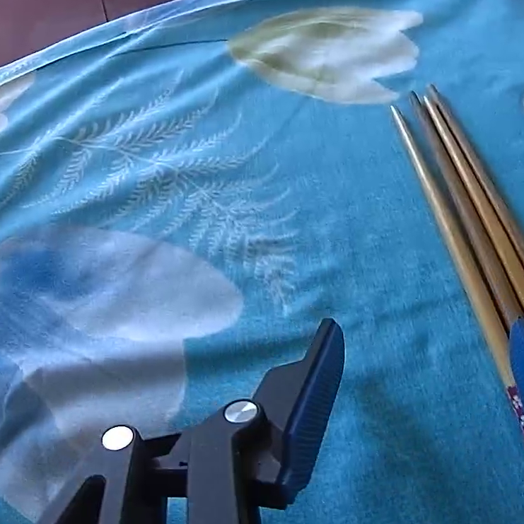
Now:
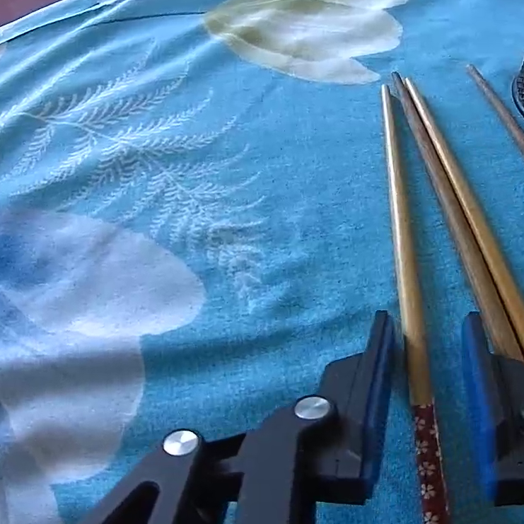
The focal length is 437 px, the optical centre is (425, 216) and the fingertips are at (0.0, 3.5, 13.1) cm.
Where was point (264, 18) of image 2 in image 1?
[285, 44]
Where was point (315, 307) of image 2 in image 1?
[345, 310]
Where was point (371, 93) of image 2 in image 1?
[391, 112]
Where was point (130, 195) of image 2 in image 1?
[168, 212]
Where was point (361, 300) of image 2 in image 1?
[388, 303]
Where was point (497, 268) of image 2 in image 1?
[516, 270]
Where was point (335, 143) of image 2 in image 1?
[360, 160]
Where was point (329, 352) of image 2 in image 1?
[359, 351]
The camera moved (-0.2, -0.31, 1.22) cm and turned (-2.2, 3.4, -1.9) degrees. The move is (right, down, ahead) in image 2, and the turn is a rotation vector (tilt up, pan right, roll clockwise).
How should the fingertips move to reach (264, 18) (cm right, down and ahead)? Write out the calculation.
Same point in image 1: (285, 44)
Lens distortion: too large to triangulate
Depth ≈ 22.8 cm
Right of the camera ≈ -9.6 cm
Down from the camera ≈ -11.8 cm
Offset = (right, down, depth) − fingertips = (-9.6, -11.8, 22.8) − (0.0, 3.5, 13.1) = (-9.6, -15.3, 9.7) cm
Between the fingers? no
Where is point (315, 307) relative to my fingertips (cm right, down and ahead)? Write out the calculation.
Same point in image 1: (345, 310)
Lens distortion: too large to triangulate
Depth ≈ 13.0 cm
Right of the camera ≈ -3.4 cm
Down from the camera ≈ 2.8 cm
Offset = (right, down, depth) − fingertips = (-3.4, 2.8, 13.0) − (0.0, 3.5, 13.1) = (-3.4, -0.7, -0.1) cm
Between the fingers? maybe
